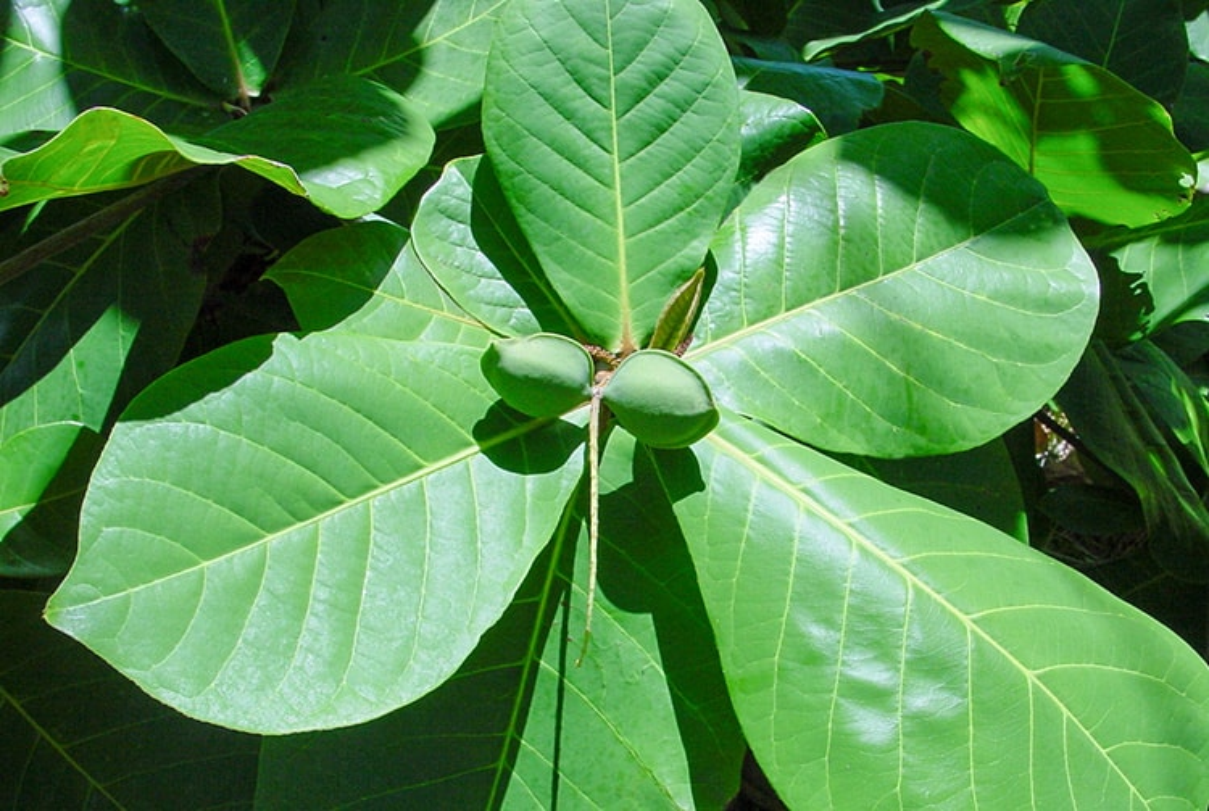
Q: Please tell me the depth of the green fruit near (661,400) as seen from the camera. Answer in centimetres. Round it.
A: 70 centimetres
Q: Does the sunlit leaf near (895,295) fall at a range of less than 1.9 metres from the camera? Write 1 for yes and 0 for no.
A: 1
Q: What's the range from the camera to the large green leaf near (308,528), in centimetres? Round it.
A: 70 centimetres
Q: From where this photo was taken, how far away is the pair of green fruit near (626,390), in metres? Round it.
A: 0.71 metres
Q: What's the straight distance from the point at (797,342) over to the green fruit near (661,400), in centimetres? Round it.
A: 11 centimetres
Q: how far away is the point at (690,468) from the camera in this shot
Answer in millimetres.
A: 748 millimetres
